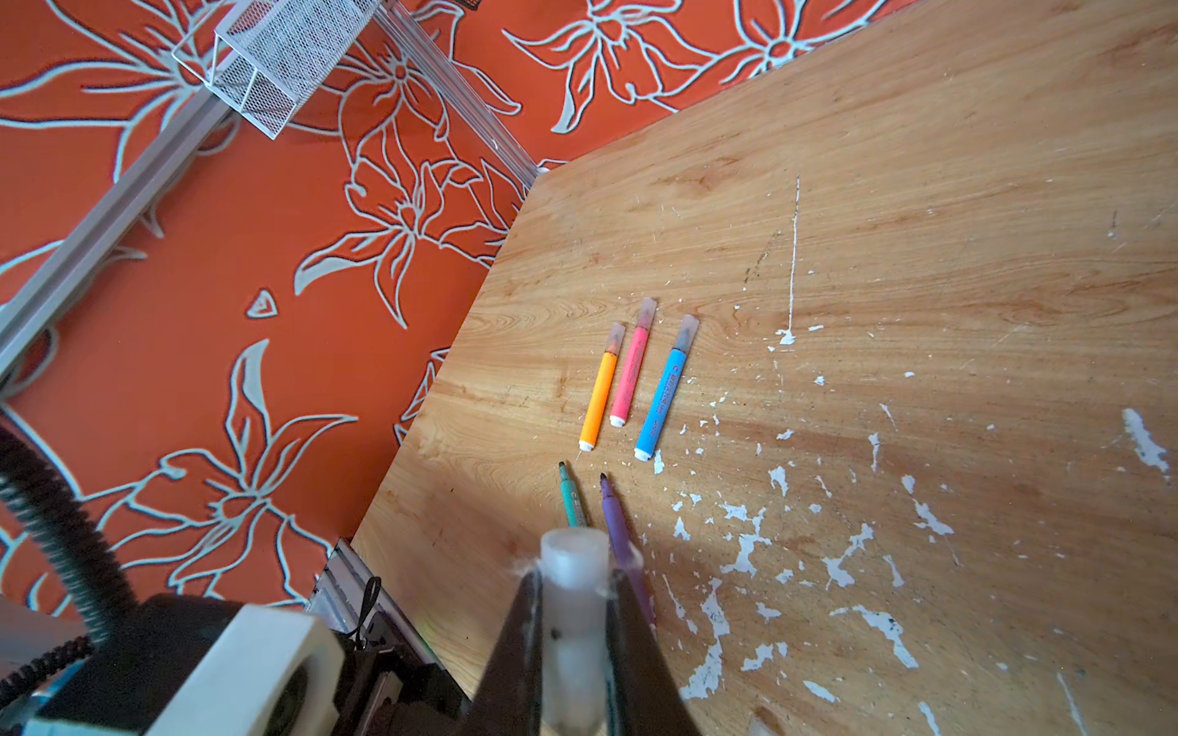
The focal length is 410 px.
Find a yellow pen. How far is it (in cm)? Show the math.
Location: (595, 412)
Endpoints: (585, 450), (619, 323)
Size in pixels = √((619 - 585)² + (450 - 323)²) = 131 px
Actual size ≈ 13.8 cm
Depth = focal length × actual size / size in pixels = 410 × 13.8 / 131 = 43.2 cm
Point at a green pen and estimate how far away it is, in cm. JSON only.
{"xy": [574, 509], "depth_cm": 36.7}
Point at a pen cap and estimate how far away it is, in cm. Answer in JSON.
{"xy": [689, 325], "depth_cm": 38.9}
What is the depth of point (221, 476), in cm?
56.0
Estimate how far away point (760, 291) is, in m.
0.366
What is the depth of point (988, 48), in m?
0.335
